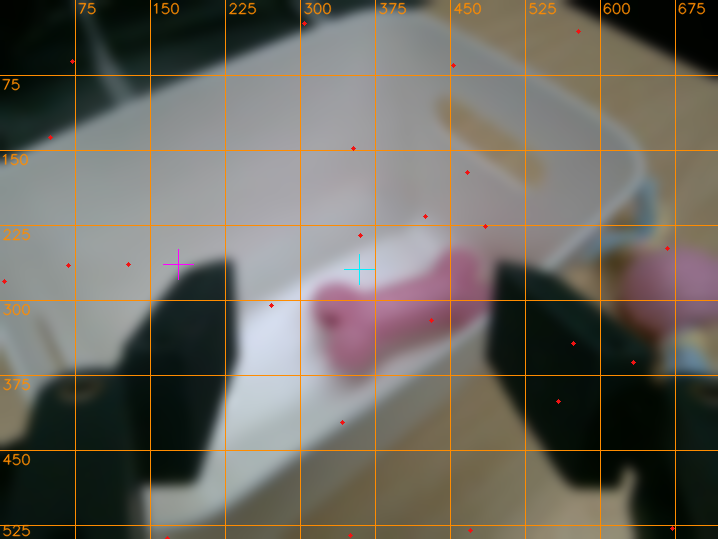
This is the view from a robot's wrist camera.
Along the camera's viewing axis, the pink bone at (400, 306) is 31 centimetres out.
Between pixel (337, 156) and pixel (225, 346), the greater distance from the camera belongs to pixel (337, 156).
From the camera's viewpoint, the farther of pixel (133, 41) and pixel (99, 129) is pixel (133, 41).
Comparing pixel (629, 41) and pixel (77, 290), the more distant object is pixel (629, 41).
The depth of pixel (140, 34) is 168 centimetres.
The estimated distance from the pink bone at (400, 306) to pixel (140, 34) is 181 centimetres.
